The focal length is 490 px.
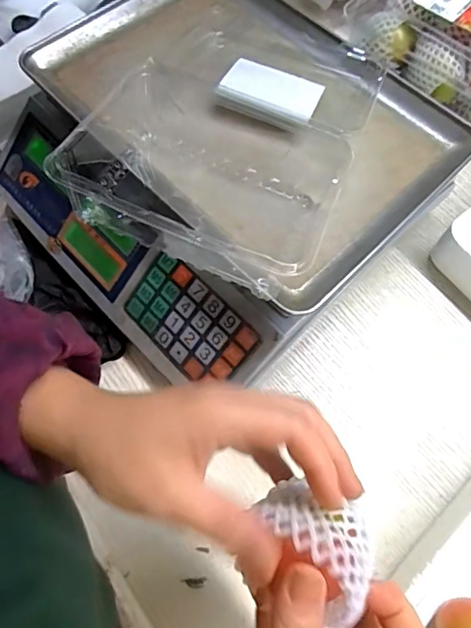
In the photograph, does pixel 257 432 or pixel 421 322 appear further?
pixel 421 322

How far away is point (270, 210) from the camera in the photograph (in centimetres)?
37.0

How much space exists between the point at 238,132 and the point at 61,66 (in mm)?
175

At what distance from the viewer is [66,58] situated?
16.65 inches

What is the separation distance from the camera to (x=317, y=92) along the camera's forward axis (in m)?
0.403

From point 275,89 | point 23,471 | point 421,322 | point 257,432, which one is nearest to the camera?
point 257,432

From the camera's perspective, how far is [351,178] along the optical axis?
378 mm

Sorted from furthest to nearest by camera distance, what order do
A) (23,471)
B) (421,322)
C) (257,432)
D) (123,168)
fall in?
(421,322), (123,168), (23,471), (257,432)

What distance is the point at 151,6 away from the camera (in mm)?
443

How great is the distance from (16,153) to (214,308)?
25.5 cm

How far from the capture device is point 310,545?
218 mm

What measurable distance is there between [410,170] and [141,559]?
1.219 ft

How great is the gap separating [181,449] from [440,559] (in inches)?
8.94

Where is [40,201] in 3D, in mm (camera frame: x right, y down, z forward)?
(-184, -107, 448)

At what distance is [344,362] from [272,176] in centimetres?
18.2

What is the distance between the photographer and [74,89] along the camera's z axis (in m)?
0.402

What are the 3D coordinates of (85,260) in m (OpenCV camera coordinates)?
(-0.136, -0.050, 0.435)

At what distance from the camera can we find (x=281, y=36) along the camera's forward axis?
0.433 metres

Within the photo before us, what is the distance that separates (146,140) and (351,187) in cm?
16.8

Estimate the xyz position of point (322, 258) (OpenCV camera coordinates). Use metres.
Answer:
(0.064, -0.042, 0.356)

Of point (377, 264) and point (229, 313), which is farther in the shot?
point (377, 264)

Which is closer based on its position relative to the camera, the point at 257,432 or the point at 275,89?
the point at 257,432

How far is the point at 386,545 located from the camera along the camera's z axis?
1.294 ft
